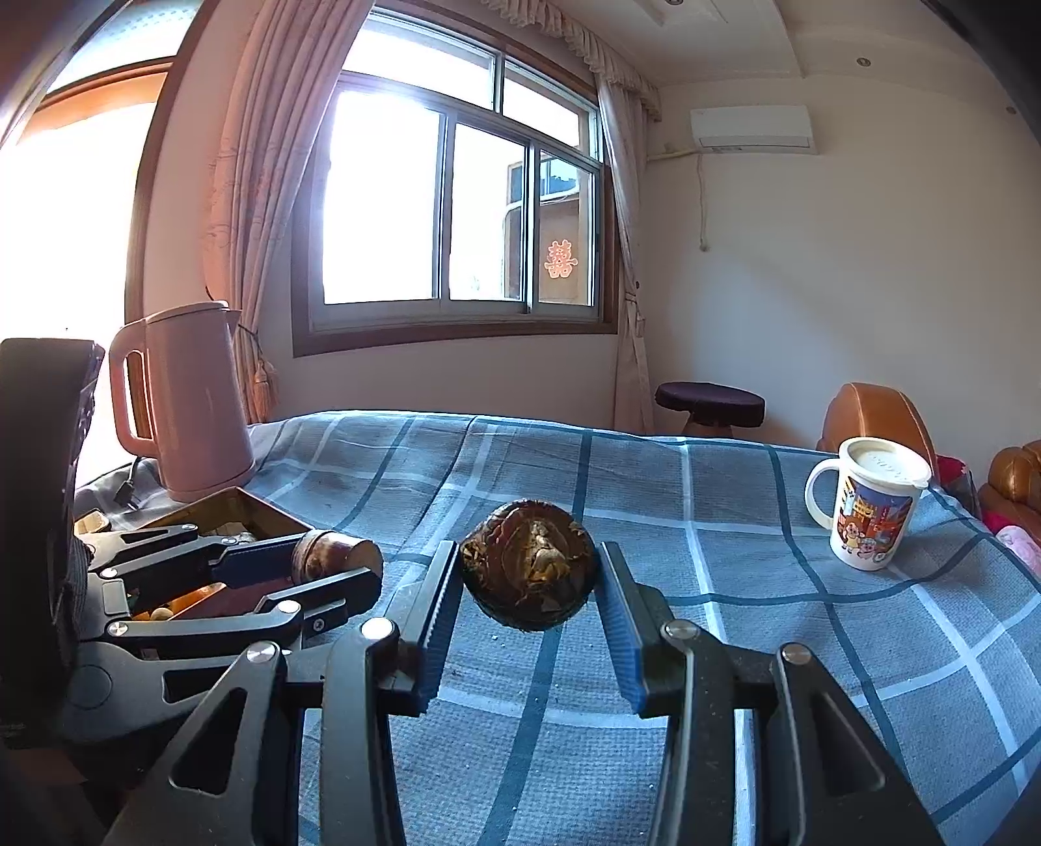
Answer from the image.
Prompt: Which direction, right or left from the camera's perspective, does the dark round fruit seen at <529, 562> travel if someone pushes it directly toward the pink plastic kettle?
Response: left

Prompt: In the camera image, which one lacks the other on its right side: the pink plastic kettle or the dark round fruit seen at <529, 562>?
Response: the dark round fruit

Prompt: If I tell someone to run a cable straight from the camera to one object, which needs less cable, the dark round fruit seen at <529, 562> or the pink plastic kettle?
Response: the dark round fruit

